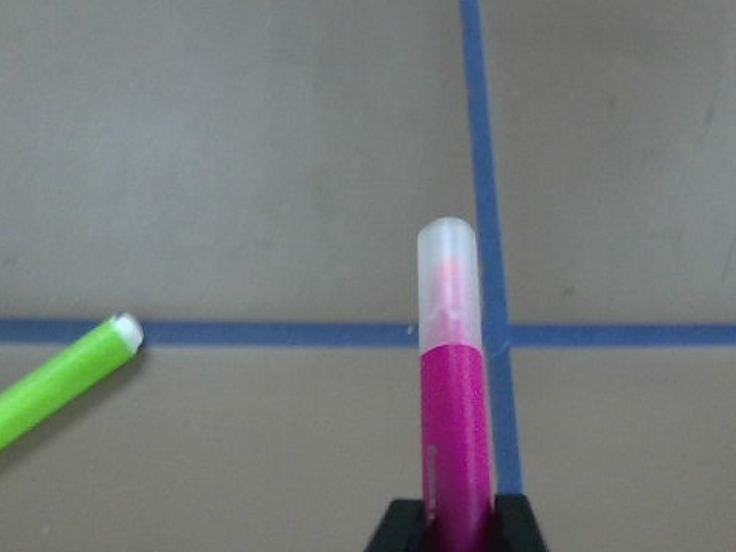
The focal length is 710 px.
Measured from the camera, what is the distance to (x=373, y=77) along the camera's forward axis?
327mm

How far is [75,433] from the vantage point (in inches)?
10.07

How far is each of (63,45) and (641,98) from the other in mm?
264

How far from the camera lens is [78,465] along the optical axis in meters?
0.252

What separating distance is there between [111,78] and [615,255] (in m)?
0.230

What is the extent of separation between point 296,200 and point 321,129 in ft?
0.120

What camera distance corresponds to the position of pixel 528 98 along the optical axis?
331 mm

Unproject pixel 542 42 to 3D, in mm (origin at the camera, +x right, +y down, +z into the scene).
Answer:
(84, -113, 344)

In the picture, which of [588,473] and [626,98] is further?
[626,98]

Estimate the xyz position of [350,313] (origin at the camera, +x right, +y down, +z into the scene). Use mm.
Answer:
(-7, 15, 282)

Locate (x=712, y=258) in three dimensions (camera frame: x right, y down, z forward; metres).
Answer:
(0.151, -0.008, 0.307)

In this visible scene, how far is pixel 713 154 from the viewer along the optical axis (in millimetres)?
329

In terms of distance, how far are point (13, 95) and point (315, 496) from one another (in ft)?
0.681

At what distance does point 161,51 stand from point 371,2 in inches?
3.96

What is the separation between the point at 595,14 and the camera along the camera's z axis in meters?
0.355

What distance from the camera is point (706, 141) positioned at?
331mm

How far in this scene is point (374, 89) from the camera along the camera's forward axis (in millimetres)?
324

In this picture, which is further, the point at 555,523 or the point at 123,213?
the point at 123,213

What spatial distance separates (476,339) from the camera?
0.543 feet

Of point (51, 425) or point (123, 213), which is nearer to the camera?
point (51, 425)

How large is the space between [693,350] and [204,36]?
253 millimetres

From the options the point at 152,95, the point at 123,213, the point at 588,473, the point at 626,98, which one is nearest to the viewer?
the point at 588,473

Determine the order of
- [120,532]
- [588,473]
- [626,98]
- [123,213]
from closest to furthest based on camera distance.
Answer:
[120,532] → [588,473] → [123,213] → [626,98]
